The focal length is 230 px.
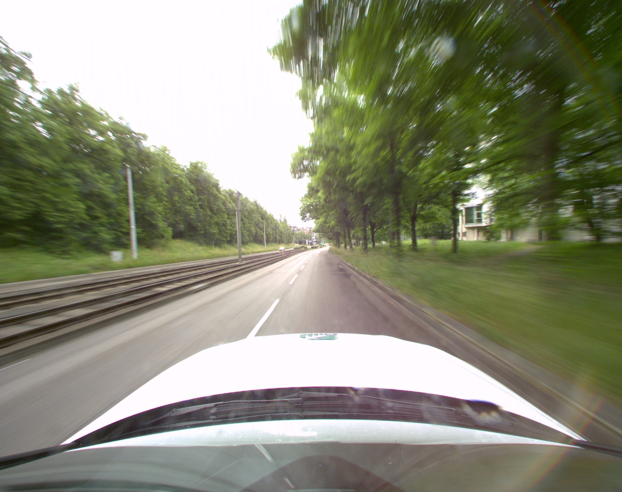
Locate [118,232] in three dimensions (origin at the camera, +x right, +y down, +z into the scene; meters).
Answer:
(-22.18, -1.33, 26.25)

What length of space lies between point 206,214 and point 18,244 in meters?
27.6

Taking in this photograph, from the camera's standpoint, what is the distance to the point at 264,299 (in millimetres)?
6708

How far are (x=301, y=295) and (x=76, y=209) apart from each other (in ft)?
78.4

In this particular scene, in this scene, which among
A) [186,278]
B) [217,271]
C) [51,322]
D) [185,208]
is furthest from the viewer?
[185,208]

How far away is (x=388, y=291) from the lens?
7.17m

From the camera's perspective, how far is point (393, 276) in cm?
800

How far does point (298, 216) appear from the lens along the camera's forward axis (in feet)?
82.2

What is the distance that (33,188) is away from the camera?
1766cm

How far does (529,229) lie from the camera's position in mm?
3550

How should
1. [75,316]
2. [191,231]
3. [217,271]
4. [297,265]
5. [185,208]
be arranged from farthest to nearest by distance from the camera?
[191,231], [185,208], [297,265], [217,271], [75,316]

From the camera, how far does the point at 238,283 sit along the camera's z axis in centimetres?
1003

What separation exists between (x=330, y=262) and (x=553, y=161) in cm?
1891

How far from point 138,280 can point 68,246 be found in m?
15.2

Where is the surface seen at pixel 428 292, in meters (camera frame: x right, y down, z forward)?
(2.48, 1.03, 5.09)

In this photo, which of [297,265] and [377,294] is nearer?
[377,294]

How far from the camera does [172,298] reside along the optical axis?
269 inches

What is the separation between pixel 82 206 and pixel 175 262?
11369mm

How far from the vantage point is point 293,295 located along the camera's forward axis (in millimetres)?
7268

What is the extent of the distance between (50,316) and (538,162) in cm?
1051

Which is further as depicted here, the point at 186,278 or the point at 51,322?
the point at 186,278

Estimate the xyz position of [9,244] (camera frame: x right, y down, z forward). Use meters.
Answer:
(-21.91, -0.03, 16.67)

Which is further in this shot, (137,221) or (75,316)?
(137,221)
